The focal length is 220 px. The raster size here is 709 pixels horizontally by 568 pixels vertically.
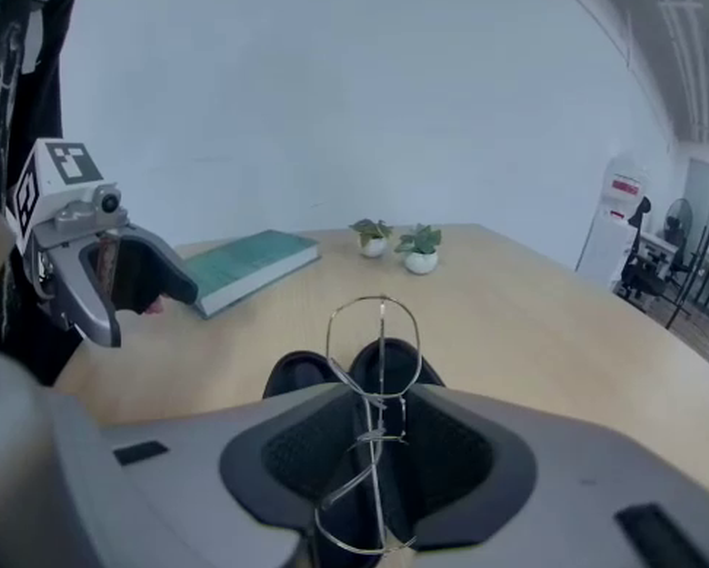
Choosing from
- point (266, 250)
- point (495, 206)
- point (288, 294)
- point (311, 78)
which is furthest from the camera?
point (495, 206)

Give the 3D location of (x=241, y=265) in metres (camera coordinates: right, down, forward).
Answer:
(-0.192, -0.031, 0.356)

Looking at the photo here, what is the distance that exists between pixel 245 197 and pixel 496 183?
0.935 metres

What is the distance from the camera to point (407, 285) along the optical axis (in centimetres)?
36.6

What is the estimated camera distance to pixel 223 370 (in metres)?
0.217

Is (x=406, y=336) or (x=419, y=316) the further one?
(x=419, y=316)

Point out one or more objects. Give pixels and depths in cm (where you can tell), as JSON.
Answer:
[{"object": "case", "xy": [301, 374], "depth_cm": 18.3}, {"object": "glasses", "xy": [375, 386]}]

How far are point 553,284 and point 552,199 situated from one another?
907 mm

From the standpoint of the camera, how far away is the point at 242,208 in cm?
61.5

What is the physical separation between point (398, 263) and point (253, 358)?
1.040 feet

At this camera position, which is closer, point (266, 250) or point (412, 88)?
point (266, 250)

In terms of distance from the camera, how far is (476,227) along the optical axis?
0.715 metres

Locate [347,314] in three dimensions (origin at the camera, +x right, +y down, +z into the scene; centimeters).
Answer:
(-0.9, 4.2, 30.1)

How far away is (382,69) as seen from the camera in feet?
1.593

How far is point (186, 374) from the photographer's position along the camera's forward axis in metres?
0.206

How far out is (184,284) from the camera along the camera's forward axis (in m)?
0.188

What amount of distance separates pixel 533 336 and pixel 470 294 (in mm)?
121

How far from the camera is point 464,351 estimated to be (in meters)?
0.233
